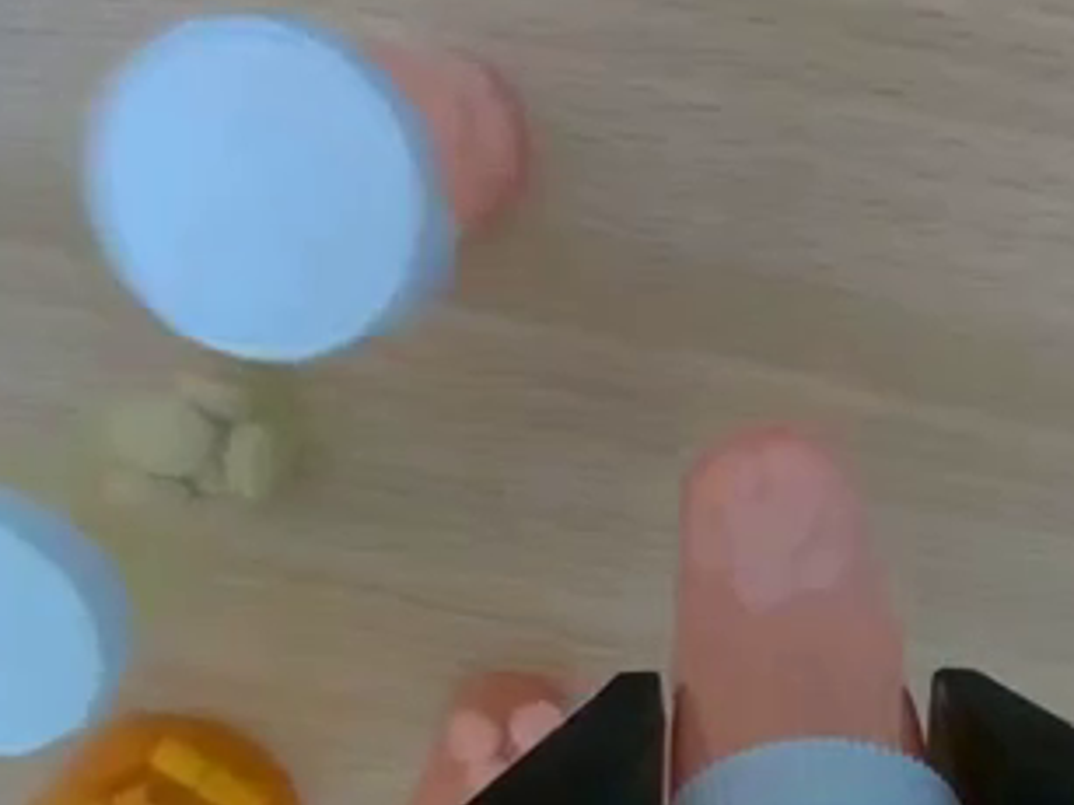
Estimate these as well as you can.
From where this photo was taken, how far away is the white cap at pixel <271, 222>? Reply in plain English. Approximately 0.087 m.
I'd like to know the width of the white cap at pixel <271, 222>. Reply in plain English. 0.026 m wide.
